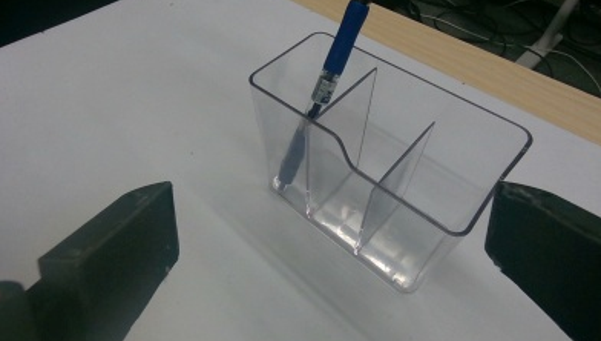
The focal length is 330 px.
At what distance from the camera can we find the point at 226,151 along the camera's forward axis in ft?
0.911

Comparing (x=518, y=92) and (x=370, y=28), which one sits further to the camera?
(x=370, y=28)

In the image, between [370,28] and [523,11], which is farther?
[523,11]

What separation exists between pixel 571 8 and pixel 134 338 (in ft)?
5.527

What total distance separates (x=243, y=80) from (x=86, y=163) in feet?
0.514

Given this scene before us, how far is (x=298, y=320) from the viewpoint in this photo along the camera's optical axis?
19.9cm

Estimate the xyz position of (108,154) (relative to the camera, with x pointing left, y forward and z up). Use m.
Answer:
(0.161, 0.278, 0.013)

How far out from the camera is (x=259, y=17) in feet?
1.309

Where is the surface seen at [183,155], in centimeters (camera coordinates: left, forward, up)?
(9.7, 27.5, 1.2)

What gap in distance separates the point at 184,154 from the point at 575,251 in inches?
10.27

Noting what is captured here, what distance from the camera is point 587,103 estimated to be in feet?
1.098

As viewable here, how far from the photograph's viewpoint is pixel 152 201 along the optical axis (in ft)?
0.250

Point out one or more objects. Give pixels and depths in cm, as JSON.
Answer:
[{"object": "pen", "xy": [339, 39], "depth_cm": 18.2}, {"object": "holder", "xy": [436, 142], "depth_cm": 18.7}]

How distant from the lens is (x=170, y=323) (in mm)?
199

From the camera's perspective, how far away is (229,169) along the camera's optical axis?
266 mm

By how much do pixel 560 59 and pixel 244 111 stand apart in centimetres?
165.0

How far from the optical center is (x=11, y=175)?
10.40 inches

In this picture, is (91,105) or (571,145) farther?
(91,105)
